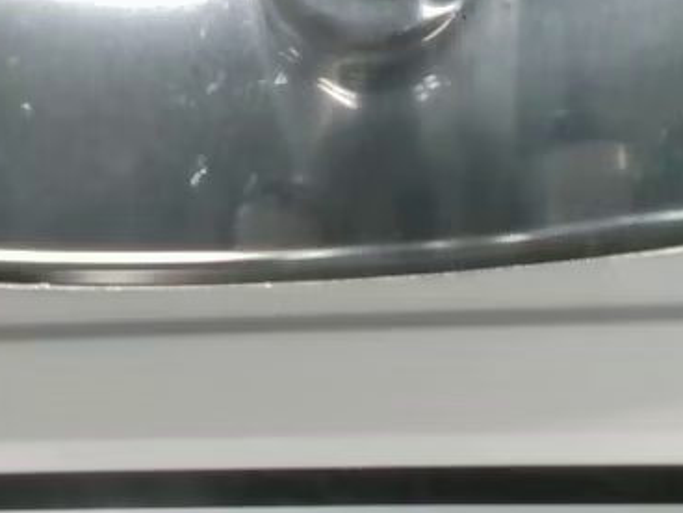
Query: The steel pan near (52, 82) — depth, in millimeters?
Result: 183
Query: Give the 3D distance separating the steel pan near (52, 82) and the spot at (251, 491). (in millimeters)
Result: 73
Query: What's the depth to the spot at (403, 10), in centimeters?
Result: 18.4
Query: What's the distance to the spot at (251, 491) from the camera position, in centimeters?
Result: 17.8
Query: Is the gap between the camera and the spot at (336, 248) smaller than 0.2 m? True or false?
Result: true
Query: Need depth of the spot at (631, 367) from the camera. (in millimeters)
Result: 177
